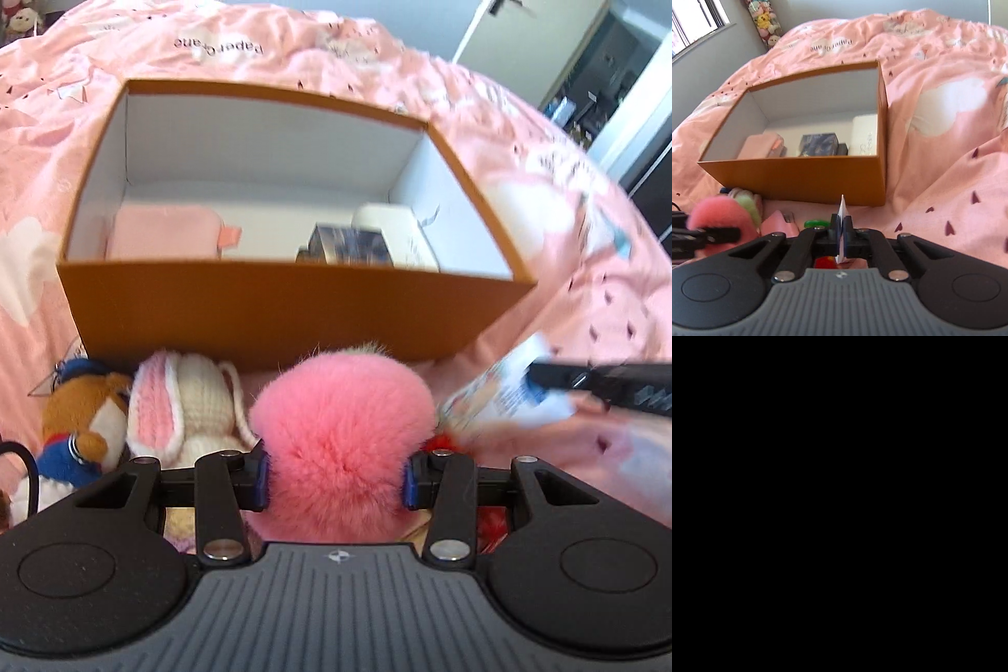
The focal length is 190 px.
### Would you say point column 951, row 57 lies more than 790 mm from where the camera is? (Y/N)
N.

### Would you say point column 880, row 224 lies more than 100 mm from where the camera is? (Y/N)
Y.

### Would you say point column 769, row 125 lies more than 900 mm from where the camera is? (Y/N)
N.

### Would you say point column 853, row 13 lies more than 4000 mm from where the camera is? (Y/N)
N.

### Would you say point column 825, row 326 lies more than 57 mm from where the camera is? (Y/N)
N.

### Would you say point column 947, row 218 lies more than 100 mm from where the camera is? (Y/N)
Y.

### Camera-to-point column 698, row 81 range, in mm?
About 1240 mm.

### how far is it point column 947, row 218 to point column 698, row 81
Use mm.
About 1910 mm.

